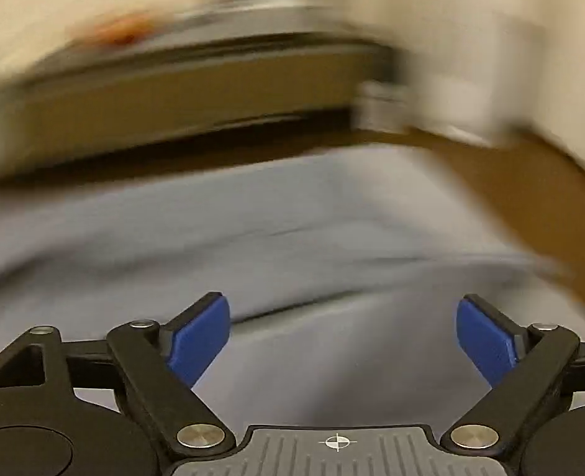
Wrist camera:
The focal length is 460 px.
What's the camera depth reading for pixel (539,285)?
Answer: 0.380 m.
how far between pixel (208,388) and pixel (43,309)
Answer: 0.200 m.
Quick sanity check: pixel (208,388) more than 0.14 m out from the camera? (Y/N)
Answer: Y.
What is the Euclidean distance between pixel (246,142) and pixel (539,285)?
Answer: 1.346 m.
From this vantage point, how far off is pixel (43,309)?
Answer: 0.405 m.
